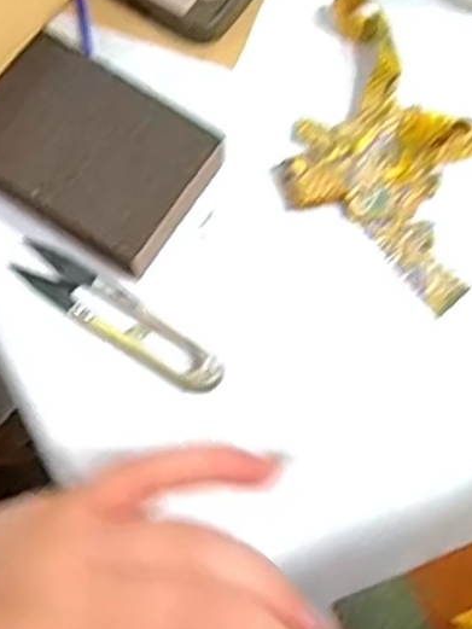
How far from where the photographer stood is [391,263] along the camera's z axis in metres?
0.382

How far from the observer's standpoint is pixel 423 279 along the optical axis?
0.378 m

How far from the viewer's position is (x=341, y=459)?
0.362m

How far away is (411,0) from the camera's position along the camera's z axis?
1.386 feet

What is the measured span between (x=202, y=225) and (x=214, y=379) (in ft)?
0.233

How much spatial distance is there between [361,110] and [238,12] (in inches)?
3.15

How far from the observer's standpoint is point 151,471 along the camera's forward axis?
10.42 inches

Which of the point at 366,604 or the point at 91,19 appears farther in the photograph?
the point at 91,19

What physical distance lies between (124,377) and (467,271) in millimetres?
154

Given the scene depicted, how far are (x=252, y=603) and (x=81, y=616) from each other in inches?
1.81

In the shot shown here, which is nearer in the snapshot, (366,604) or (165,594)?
(165,594)

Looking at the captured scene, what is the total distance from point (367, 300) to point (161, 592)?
176mm

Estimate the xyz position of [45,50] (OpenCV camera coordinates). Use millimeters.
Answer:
(-83, -115, 381)

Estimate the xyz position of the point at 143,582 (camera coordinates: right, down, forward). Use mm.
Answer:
(-25, 72, 243)

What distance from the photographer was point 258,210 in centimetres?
39.1

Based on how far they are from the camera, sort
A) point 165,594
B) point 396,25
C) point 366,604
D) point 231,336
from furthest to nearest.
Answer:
point 396,25 > point 231,336 > point 366,604 > point 165,594

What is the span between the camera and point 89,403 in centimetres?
35.1

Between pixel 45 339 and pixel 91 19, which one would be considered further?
pixel 91 19

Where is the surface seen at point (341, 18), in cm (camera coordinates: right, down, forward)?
(5.0, -14.1, 41.1)

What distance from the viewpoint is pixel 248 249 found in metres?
0.387

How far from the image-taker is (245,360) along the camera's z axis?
14.69 inches

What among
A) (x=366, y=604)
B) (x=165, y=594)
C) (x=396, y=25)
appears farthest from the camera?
(x=396, y=25)

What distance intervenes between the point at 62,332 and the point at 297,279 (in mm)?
102
